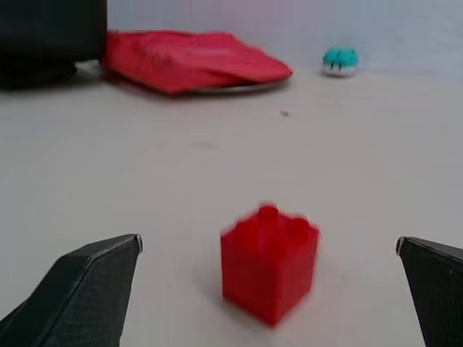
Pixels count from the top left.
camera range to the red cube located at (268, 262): 15.1 centimetres
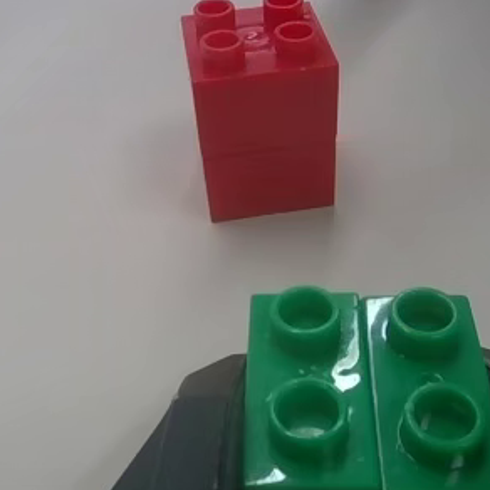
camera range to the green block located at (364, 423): 7.9 centimetres
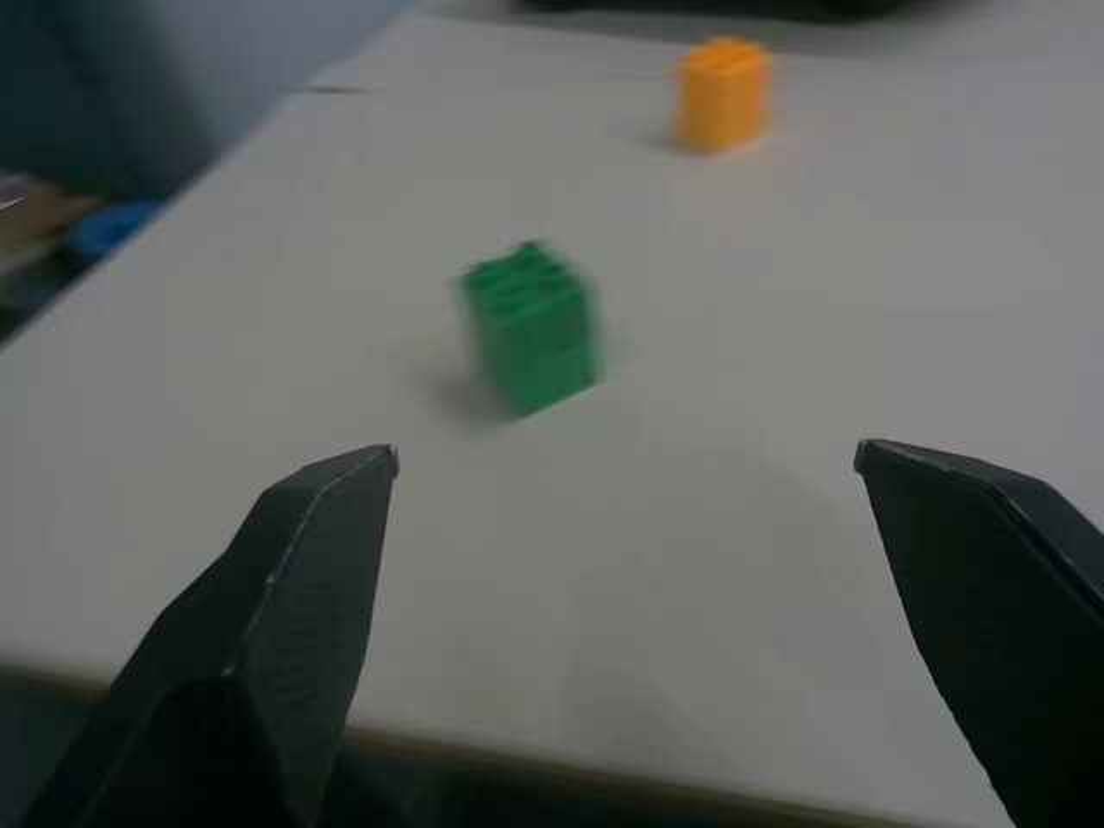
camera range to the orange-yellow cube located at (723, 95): 32.1 centimetres
